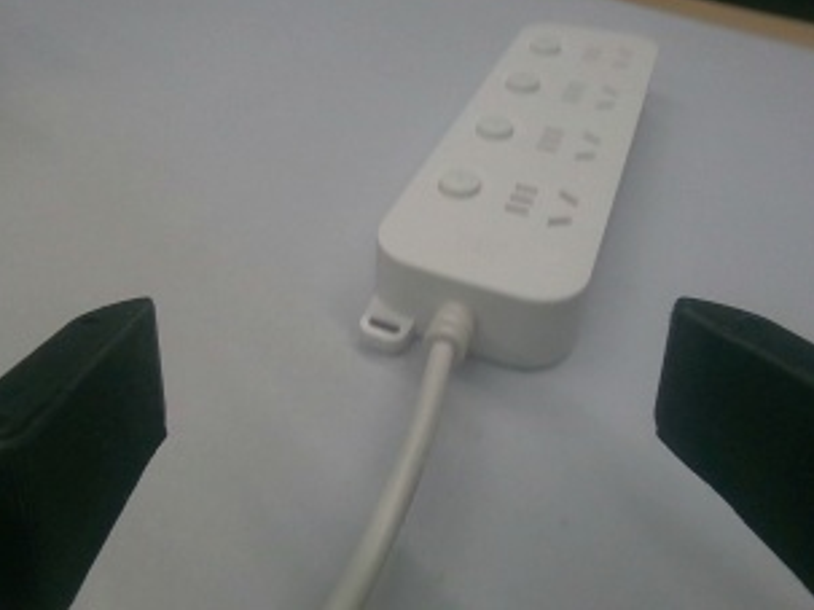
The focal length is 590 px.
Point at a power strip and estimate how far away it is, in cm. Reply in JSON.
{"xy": [490, 235], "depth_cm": 18.4}
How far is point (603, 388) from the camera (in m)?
0.179
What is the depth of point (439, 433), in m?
0.170
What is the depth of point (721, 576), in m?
0.140
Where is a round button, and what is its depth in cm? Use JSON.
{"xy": [458, 184], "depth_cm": 20.1}
